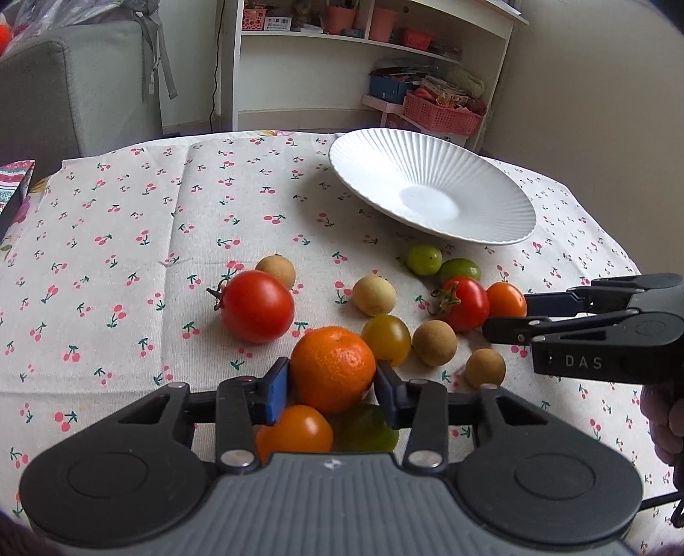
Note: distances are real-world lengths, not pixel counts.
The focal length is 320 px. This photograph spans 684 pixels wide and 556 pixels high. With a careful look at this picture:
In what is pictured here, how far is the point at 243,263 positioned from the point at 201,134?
1.091 metres

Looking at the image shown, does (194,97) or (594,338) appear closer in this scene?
(594,338)

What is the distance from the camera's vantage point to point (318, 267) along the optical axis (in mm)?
224

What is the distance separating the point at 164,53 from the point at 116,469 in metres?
0.846

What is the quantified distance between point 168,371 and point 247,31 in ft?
3.503

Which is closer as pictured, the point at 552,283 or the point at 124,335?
the point at 124,335

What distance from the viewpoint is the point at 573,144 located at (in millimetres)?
800

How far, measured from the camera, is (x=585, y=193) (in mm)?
822

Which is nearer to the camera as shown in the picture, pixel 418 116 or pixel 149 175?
pixel 149 175

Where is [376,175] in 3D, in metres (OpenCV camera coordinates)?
(0.044, -0.117, 0.300)

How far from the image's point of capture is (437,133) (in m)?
1.065

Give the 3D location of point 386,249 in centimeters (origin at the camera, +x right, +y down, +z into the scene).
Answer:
(4.2, -3.3, 24.5)

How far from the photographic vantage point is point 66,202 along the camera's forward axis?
239 millimetres

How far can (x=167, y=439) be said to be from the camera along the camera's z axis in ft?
0.203

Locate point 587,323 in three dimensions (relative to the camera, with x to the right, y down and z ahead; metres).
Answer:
(0.131, 0.016, 0.124)

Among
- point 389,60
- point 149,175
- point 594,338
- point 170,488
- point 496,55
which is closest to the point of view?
point 170,488

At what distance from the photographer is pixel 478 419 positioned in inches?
3.30

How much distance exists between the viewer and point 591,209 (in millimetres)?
823

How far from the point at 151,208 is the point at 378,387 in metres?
0.246

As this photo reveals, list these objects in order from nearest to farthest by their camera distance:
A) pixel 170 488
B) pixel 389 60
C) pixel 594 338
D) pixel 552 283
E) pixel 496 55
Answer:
pixel 170 488, pixel 594 338, pixel 552 283, pixel 496 55, pixel 389 60

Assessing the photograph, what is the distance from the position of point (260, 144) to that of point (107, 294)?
0.820ft

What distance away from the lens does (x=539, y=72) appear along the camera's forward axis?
2.587 feet

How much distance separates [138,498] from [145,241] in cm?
22.3
